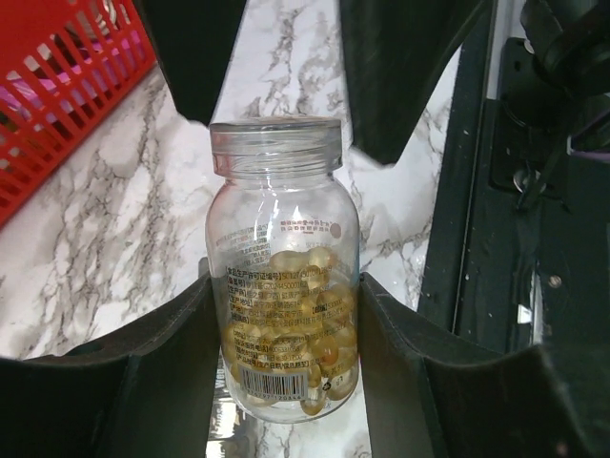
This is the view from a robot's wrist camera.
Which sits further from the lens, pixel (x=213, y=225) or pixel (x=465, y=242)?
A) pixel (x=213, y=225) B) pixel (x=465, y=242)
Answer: B) pixel (x=465, y=242)
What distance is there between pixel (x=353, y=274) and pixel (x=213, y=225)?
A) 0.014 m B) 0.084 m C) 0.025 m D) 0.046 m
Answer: D) 0.046 m
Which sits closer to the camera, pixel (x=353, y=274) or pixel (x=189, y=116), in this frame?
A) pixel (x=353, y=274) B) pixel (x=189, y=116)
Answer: A) pixel (x=353, y=274)
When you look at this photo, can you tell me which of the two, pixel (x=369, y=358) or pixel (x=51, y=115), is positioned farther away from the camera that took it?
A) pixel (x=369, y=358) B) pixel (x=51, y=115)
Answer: B) pixel (x=51, y=115)
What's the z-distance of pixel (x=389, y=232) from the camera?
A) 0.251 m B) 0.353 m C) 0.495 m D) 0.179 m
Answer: B) 0.353 m
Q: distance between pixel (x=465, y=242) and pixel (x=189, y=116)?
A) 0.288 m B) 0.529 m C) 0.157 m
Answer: A) 0.288 m
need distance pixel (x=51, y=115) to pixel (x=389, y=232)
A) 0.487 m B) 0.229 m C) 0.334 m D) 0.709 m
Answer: C) 0.334 m
